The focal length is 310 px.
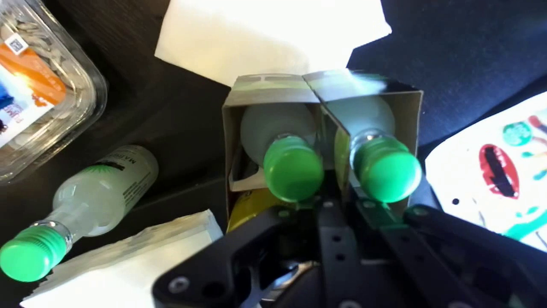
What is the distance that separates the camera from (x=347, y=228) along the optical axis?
4.07 inches

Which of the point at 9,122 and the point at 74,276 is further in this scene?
the point at 74,276

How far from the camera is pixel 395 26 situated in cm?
30.0

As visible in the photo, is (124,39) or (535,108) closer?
(124,39)

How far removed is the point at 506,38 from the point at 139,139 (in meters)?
0.379

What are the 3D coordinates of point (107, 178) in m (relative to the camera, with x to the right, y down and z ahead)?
(-0.125, 0.017, 0.232)

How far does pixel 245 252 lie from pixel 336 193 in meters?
0.057

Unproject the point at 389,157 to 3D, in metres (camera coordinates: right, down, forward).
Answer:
(0.045, 0.001, 0.124)

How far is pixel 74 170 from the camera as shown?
32.1cm

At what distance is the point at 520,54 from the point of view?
0.316m

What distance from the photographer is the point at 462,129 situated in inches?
13.15

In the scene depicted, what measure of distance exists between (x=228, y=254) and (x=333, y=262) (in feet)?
0.105

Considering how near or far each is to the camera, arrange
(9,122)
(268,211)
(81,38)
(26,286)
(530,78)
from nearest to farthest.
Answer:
(268,211)
(9,122)
(81,38)
(530,78)
(26,286)

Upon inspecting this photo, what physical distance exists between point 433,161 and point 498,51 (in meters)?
0.124

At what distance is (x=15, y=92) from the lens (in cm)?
23.3

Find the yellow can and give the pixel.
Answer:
(257,205)

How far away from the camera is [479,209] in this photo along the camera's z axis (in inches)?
13.75

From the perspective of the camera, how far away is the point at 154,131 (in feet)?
1.031
